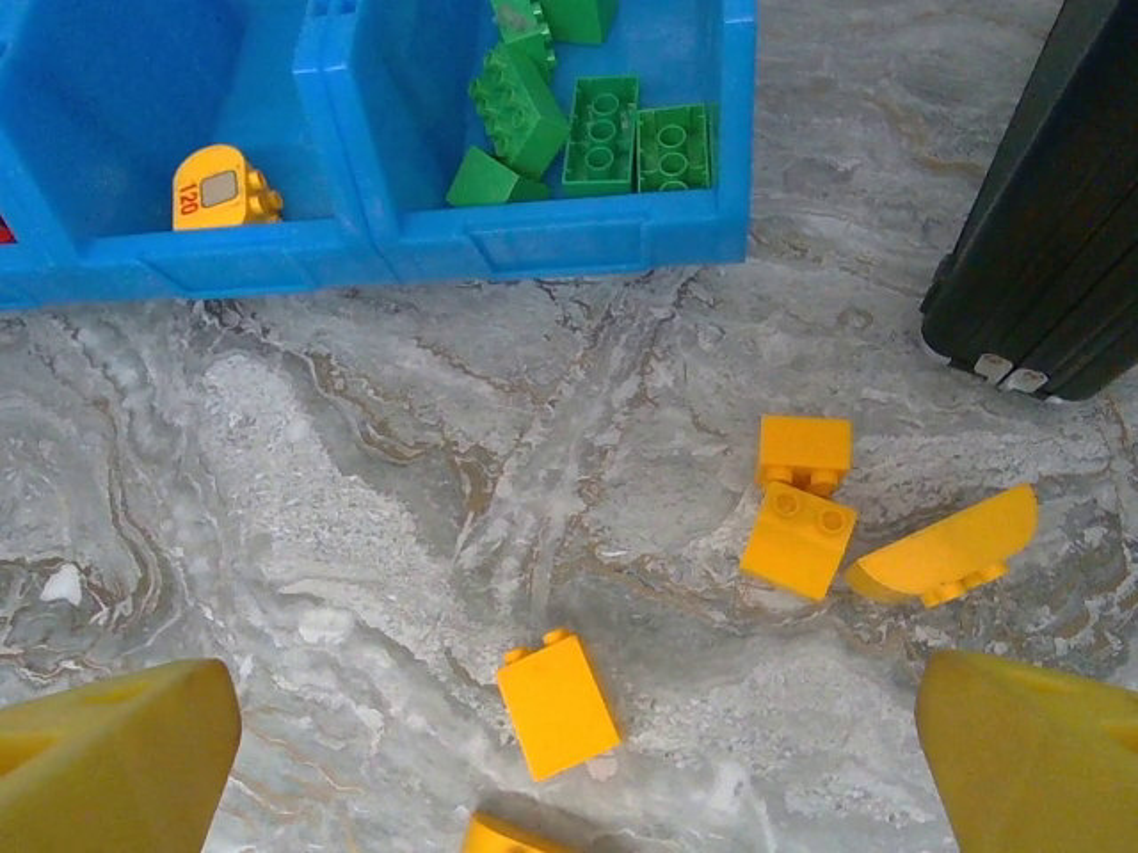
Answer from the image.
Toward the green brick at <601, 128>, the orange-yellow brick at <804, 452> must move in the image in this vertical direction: up.
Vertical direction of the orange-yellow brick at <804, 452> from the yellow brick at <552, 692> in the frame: up
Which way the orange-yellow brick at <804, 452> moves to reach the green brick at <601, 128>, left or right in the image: left.
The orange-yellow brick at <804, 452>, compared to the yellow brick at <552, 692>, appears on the right side in the image.
